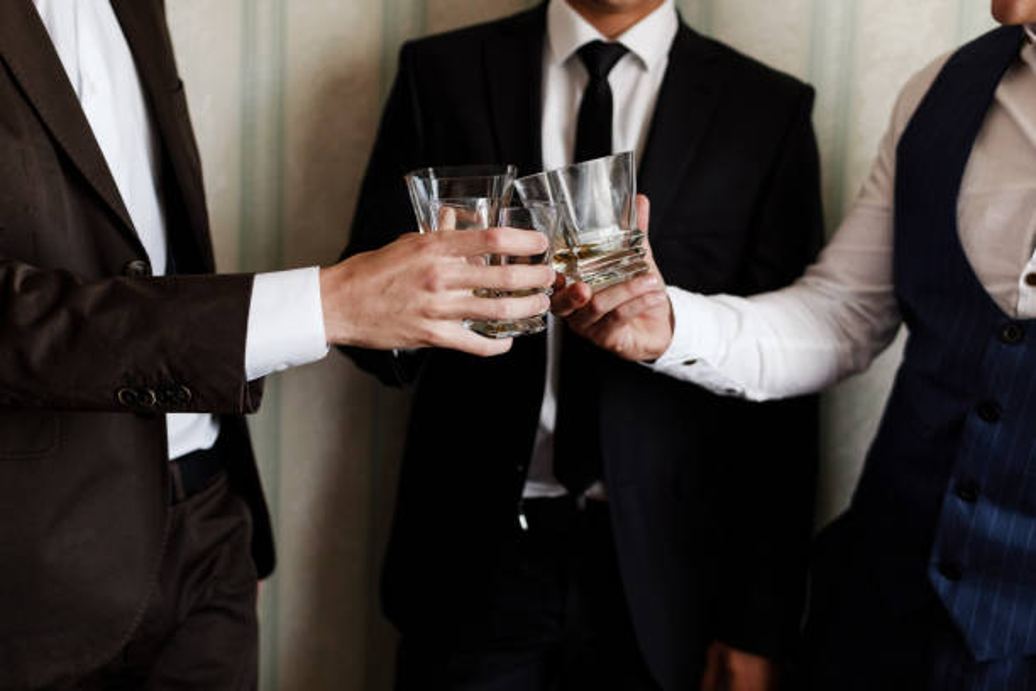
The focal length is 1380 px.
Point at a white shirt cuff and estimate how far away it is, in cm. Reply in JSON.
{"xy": [285, 322], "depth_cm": 110.8}
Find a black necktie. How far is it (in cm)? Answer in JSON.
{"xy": [578, 349], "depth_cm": 141.6}
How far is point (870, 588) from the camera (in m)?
1.279
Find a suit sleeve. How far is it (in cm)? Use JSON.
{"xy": [772, 429], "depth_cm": 144.3}
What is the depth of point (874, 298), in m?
1.372
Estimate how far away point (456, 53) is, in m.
1.461
